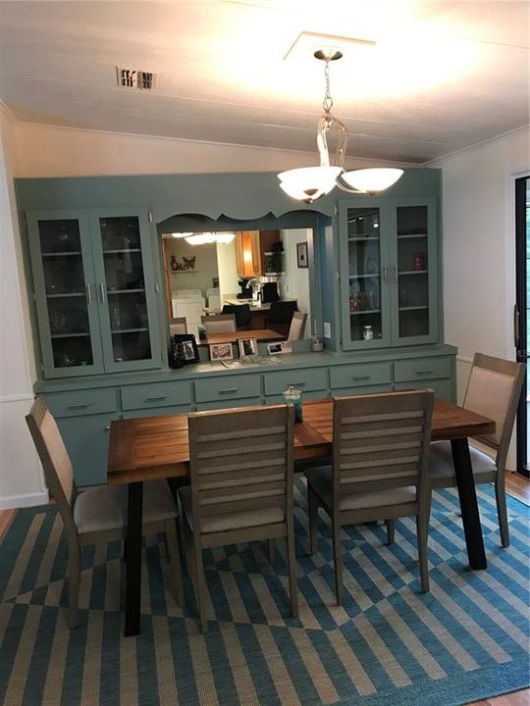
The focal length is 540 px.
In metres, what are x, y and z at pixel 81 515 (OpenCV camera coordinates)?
(-0.82, 0.73, 2.44)

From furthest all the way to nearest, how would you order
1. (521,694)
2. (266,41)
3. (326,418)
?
(326,418) → (266,41) → (521,694)

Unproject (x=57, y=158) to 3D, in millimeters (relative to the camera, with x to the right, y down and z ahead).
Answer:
(-1525, -1431, 3998)

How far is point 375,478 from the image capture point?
2.39 m

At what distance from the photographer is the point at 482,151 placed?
149 inches

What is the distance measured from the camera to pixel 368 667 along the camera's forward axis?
2.07 meters

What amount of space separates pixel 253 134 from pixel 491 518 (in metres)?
2.97

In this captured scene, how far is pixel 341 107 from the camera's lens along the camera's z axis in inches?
122

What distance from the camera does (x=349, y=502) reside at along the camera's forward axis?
2432mm

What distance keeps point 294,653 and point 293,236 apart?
3.15 m

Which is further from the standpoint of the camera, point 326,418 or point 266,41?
point 326,418

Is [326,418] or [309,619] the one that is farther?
[326,418]

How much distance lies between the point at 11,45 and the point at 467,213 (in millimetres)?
3071

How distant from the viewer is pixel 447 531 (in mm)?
3021

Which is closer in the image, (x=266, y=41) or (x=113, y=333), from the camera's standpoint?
(x=266, y=41)

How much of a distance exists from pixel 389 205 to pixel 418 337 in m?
1.07

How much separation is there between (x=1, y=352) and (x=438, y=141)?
326 centimetres

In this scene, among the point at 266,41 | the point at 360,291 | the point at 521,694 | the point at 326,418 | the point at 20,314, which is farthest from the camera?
the point at 360,291

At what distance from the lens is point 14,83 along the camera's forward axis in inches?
120

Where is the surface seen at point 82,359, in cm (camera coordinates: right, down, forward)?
(-132, 5, 395)

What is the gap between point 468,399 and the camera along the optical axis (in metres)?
3.19

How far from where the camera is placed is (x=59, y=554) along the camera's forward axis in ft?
9.93

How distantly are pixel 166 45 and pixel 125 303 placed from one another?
2015mm
